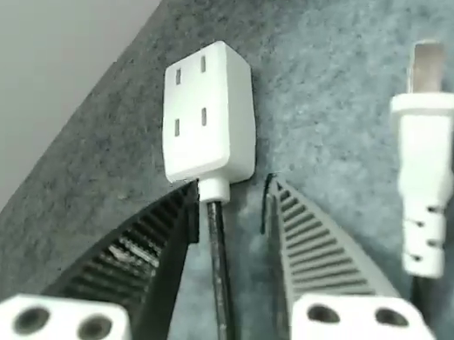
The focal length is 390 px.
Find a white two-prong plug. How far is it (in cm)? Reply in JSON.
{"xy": [424, 175], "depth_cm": 8.5}
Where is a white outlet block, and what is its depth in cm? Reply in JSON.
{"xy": [205, 114], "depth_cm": 13.2}
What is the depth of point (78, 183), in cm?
19.7
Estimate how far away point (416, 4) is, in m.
0.124
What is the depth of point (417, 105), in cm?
8.8
